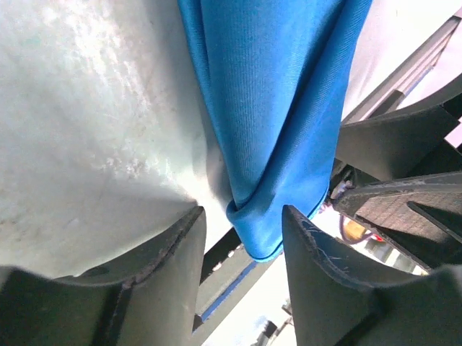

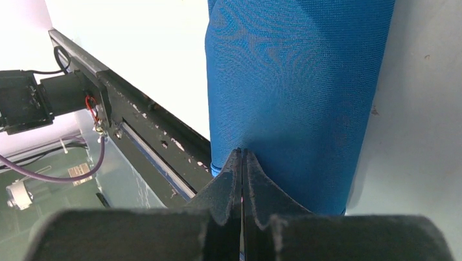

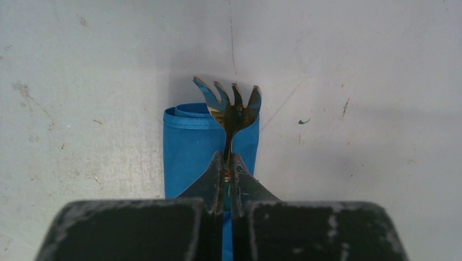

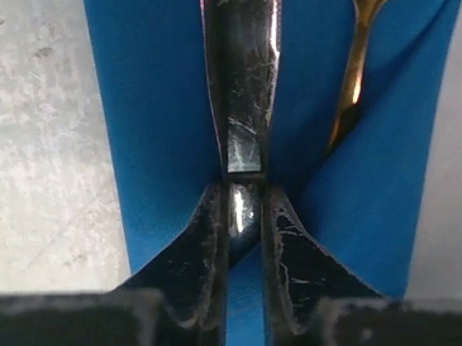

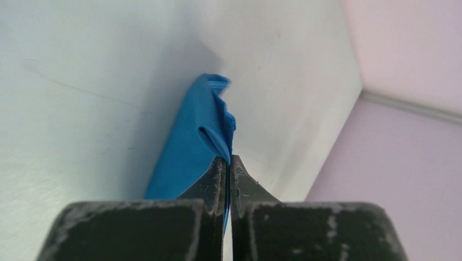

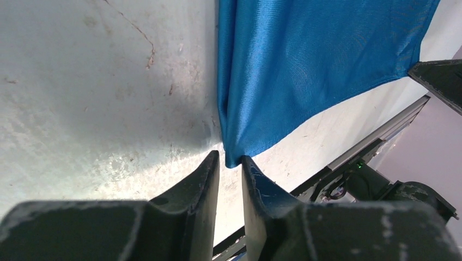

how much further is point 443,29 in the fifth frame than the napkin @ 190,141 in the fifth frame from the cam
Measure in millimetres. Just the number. 135
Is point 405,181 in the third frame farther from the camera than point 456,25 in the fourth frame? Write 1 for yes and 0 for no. 1
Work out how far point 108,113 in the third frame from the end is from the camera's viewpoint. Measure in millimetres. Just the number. 139
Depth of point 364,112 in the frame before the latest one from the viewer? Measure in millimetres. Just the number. 870
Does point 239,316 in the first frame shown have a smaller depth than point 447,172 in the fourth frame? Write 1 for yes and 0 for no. 0
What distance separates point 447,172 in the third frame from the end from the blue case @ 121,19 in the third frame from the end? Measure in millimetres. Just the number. 112
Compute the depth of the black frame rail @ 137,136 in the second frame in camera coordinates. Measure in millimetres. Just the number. 373
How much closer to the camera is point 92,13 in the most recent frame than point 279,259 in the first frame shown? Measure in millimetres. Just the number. 278
